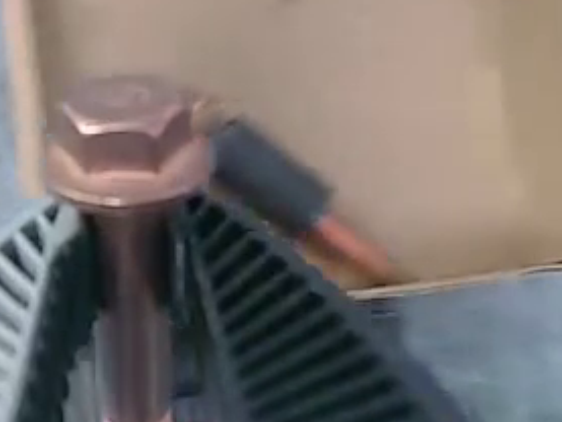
Query: How far from the camera would you say the point at (120,276) is? Reply in plain English.
Result: The depth is 118 millimeters.
Query: How far from the camera would you say the point at (59,222) is? Reply in plain English.
Result: The depth is 110 millimeters.
Query: How far from the camera would you say the point at (11,130) is? Reply in plain English.
Result: The depth is 226 millimeters.
Query: How far from the camera would you say the point at (453,207) is? Reply in plain English.
Result: The depth is 252 millimeters.
Query: How far from the camera would you say the point at (540,360) is? Reply in plain English.
Result: The depth is 243 millimeters.
Query: How far from the camera would you say the point at (226,147) is? Reply in plain English.
Result: The depth is 233 millimeters.
Query: What is the depth value of the point at (532,339)? Reply in plain English.
Result: Around 244 millimeters.
Query: Could you tell me how far apart the point at (226,147) and the point at (453,207) really are? Reply in plain English.
Result: Looks like 64 millimeters.
